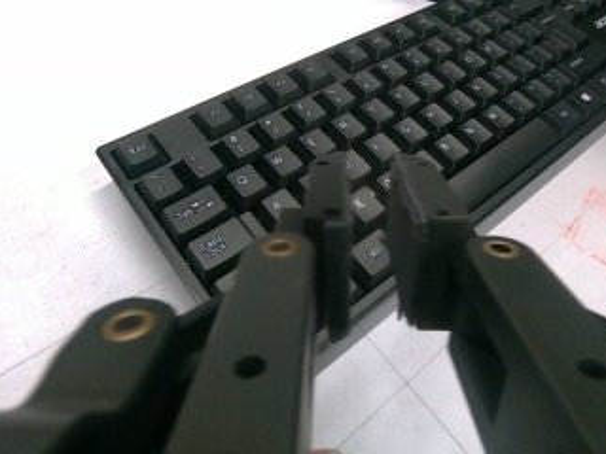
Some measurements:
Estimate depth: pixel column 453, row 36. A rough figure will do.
Maybe 24 cm.
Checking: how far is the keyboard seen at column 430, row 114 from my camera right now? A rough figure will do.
I'd say 20 cm.
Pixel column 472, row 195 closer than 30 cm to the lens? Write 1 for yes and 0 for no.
1
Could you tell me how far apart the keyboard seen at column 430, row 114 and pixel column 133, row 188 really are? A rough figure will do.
It comes to 14 cm.
